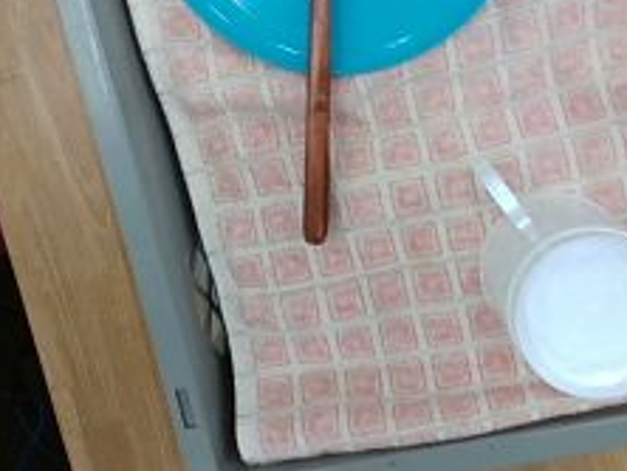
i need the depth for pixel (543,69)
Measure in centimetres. 39.5
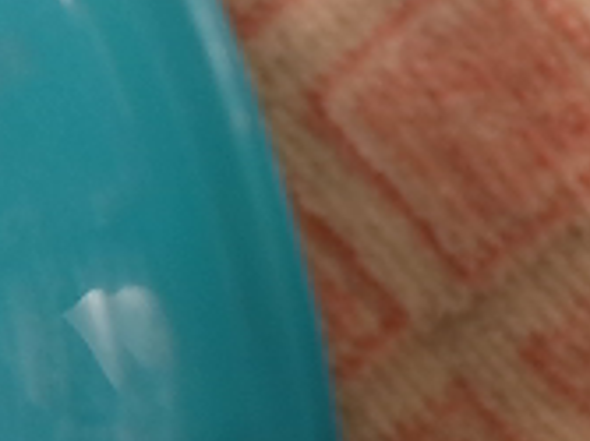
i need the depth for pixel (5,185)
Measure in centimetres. 7.7
